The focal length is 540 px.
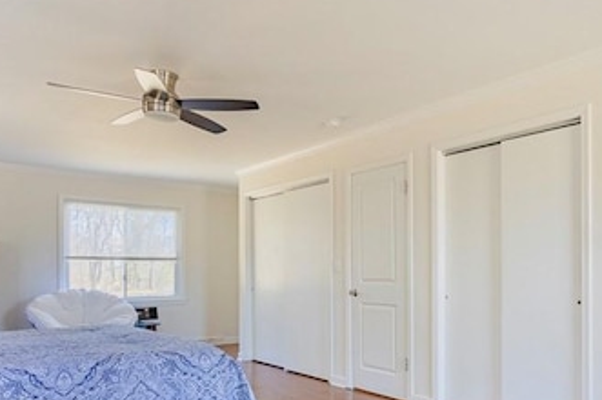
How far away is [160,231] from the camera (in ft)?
24.8

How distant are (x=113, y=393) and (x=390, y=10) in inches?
86.8

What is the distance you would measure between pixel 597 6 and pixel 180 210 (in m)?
6.03

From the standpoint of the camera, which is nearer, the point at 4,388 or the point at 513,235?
the point at 4,388

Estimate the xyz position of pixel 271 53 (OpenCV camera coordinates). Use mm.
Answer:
(-146, -818, 3304)

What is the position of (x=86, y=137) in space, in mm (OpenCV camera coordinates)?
(-1889, -524, 5278)

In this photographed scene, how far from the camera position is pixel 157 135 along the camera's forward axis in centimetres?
516

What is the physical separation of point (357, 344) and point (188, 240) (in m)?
3.63

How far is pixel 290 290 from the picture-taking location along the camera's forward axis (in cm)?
578

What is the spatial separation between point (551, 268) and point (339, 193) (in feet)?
7.49

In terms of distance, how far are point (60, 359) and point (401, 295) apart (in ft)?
8.72

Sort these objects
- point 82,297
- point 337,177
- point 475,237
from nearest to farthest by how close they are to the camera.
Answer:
point 475,237, point 337,177, point 82,297

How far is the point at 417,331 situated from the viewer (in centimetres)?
417

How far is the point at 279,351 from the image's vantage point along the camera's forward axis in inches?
233

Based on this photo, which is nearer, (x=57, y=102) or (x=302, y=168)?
(x=57, y=102)

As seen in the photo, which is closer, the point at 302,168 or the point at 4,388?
the point at 4,388

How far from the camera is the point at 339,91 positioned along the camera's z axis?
3.90 metres

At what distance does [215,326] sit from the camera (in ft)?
25.6

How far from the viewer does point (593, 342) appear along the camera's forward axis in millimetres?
2910

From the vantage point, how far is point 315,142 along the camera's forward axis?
527 centimetres

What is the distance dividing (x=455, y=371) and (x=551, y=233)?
4.31ft

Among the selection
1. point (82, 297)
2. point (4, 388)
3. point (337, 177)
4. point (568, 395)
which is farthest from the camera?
point (82, 297)

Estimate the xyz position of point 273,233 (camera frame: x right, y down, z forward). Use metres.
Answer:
(-0.28, 0.40, 6.13)
